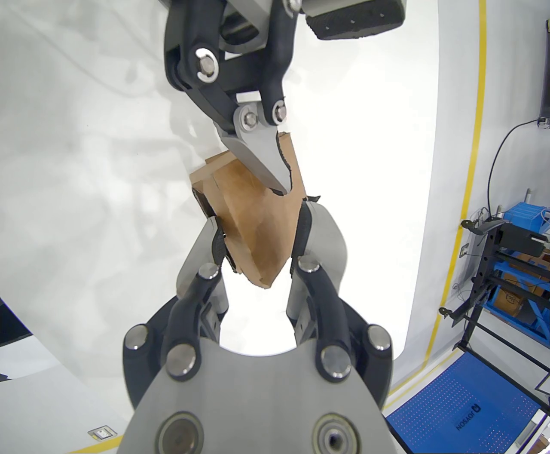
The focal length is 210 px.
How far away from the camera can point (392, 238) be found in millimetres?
353

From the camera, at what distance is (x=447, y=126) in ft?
3.835

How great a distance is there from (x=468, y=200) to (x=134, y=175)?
221.0 centimetres

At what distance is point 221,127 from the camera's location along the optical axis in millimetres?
88

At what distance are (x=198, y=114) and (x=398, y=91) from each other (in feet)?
0.847

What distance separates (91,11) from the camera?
0.490 feet

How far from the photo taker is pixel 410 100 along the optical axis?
0.268 meters

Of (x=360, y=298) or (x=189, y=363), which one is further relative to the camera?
(x=360, y=298)

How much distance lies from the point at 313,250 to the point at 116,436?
5.914ft

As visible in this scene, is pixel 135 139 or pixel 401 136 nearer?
pixel 135 139

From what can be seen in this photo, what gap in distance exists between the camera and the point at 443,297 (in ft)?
6.374

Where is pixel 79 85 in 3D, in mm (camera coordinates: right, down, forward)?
(-155, -113, 165)

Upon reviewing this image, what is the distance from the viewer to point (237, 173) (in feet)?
0.381

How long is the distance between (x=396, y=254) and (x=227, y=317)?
12.64 inches

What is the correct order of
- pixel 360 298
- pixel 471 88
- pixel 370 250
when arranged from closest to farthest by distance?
1. pixel 370 250
2. pixel 360 298
3. pixel 471 88

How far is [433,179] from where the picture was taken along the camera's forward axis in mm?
1272

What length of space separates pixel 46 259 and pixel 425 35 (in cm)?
52.0

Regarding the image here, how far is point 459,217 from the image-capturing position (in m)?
1.536

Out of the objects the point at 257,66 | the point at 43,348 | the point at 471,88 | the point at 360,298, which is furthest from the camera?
the point at 471,88

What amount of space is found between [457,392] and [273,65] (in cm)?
373.0

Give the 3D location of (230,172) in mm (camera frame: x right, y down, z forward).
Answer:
(-18, -25, 113)

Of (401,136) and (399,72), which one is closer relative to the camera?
(399,72)

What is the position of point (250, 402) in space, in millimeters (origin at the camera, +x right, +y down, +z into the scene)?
(-3, 46, 49)
